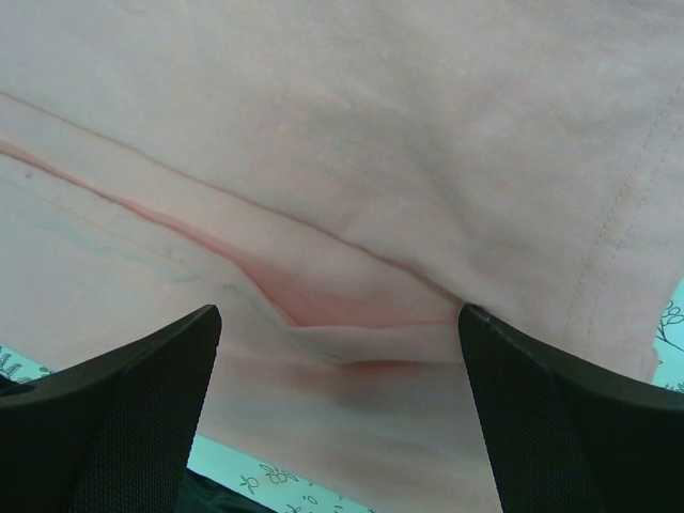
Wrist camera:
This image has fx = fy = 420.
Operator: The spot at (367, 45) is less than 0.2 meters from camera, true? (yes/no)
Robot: Yes
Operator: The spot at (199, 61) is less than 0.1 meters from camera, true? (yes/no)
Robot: No
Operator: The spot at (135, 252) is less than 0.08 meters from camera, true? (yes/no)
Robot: No
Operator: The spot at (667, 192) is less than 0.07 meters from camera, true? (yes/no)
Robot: No
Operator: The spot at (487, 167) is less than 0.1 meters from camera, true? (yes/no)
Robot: No
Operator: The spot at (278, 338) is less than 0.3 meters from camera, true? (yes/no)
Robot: Yes
